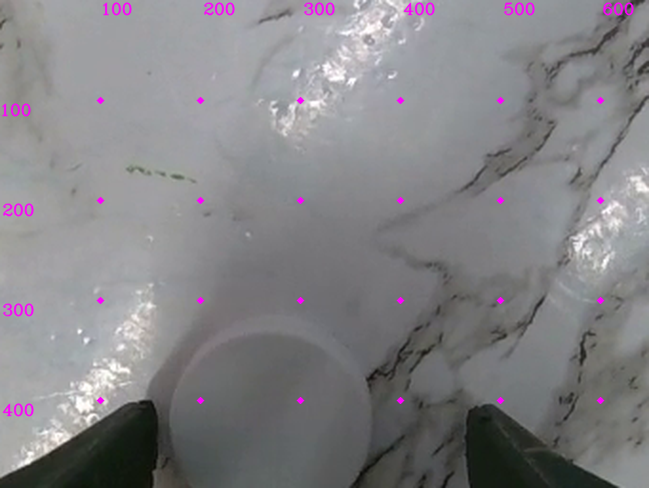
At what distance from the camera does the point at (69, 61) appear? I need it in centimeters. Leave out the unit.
14.7
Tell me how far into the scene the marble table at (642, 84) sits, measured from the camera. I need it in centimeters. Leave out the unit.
14.6
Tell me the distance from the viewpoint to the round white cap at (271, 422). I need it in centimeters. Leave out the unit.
14.8
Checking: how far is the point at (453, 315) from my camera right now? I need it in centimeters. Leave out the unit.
14.9
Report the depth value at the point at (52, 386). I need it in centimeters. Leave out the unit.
15.1
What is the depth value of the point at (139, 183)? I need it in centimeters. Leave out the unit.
14.8
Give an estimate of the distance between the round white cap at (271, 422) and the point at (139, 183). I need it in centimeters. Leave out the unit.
5.4
